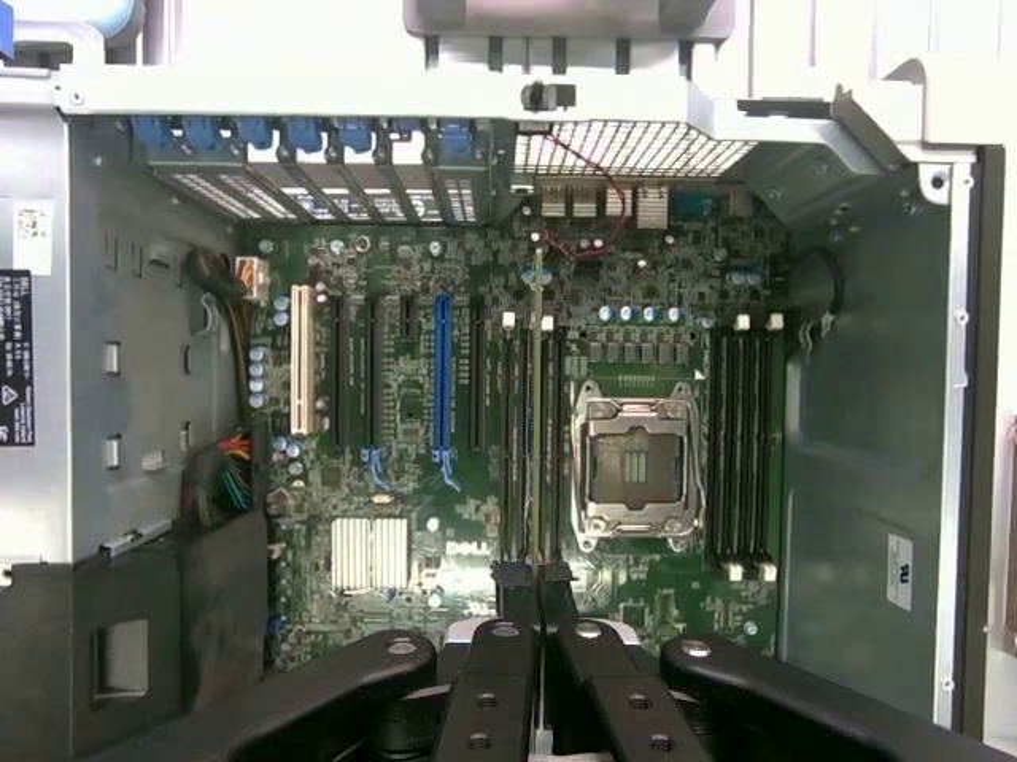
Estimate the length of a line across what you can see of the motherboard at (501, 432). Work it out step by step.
Real size ≈ 30.9 cm
Edges: (264, 441), (780, 423)
Size in pixels = √((780 − 264)² + (441 − 423)²) = 516 px
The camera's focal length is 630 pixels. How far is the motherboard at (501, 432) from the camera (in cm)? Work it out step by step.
Distance = focal length × real size / size in pixels = 630 × 30.9 / 516 = 37.7 cm
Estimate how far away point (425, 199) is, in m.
0.317
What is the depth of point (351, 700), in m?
0.087
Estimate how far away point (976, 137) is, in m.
0.226
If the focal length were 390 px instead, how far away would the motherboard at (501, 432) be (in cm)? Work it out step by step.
Distance = focal length × real size / size in pixels = 390 × 30.9 / 516 = 23.4 cm
